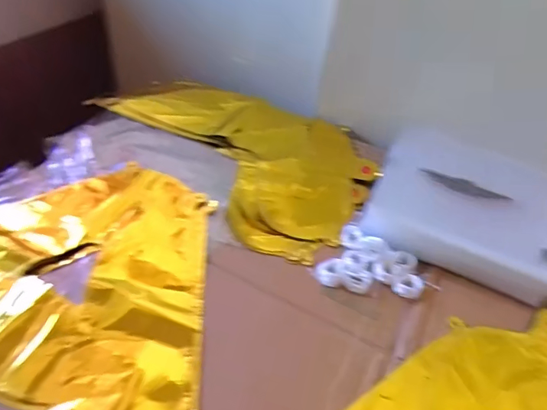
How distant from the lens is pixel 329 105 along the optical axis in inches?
29.70

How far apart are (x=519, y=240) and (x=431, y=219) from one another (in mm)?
101

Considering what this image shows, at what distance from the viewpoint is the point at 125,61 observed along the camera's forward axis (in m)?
1.033

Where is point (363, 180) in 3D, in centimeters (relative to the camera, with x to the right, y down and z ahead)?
(12.0, -3.3, 62.3)

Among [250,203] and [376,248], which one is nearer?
[376,248]

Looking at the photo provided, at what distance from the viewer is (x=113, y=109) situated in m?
0.737

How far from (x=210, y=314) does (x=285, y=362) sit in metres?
0.084

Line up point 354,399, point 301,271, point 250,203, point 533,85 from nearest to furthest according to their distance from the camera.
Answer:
1. point 354,399
2. point 301,271
3. point 250,203
4. point 533,85

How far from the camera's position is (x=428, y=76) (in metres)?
0.747

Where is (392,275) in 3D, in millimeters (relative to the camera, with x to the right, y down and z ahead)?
(127, 76, 503)

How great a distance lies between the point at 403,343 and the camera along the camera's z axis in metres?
0.448

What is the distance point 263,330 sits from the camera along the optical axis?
44.5 centimetres

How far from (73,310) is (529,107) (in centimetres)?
67.6

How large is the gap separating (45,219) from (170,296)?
20.8 cm

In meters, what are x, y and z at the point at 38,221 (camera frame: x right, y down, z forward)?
(-0.280, 0.020, 0.559)

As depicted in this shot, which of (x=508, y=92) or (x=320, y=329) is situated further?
(x=508, y=92)

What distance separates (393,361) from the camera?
435mm

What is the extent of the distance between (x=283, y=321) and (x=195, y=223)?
156 millimetres

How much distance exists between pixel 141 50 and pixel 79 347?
780mm

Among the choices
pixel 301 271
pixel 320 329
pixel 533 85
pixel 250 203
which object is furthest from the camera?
pixel 533 85

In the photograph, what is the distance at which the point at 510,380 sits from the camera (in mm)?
430

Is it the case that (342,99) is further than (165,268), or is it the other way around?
(342,99)

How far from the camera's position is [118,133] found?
0.668 metres
